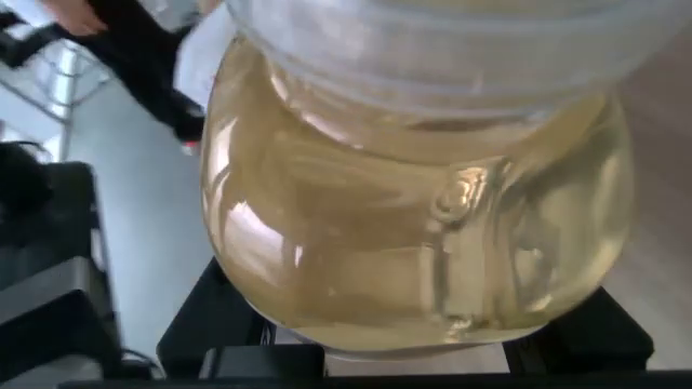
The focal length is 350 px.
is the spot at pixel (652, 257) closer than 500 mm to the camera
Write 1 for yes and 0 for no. 1
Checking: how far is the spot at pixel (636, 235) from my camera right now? about 27.1 cm
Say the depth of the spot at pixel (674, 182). about 28.1 cm
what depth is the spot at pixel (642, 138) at about 30.9 cm
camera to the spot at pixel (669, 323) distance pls about 23.6 cm
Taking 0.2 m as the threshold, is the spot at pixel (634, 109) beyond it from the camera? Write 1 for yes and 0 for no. 1
